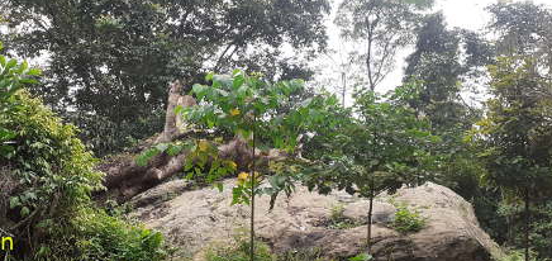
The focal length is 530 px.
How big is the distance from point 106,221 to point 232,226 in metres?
1.47

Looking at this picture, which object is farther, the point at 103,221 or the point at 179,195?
the point at 179,195

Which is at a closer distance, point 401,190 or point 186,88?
point 401,190

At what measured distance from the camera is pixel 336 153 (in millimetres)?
5214

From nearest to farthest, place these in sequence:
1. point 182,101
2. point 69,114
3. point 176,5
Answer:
point 182,101 → point 69,114 → point 176,5

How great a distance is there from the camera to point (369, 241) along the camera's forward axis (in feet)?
17.4

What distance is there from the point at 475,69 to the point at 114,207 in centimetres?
1307

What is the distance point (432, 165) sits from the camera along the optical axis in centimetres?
526

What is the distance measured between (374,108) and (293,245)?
180cm

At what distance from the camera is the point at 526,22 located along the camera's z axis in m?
15.9

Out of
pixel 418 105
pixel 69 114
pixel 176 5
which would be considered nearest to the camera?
pixel 69 114

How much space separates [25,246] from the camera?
532 centimetres

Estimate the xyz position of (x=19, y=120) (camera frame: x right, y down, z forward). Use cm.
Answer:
(-252, -9, 507)

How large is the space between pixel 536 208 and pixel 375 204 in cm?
383

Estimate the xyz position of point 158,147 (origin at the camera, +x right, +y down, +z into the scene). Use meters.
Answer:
(-1.03, 0.15, 4.63)

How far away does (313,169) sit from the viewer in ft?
16.9

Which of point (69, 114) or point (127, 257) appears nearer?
point (127, 257)

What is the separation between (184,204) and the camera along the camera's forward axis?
7.24 m

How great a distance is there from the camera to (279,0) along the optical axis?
1442 centimetres

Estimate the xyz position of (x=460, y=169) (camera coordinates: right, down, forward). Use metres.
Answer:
(3.36, 0.71, 10.13)

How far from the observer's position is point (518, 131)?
5.92m

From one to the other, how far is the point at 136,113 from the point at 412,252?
27.5 feet

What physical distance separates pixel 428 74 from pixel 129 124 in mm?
9104
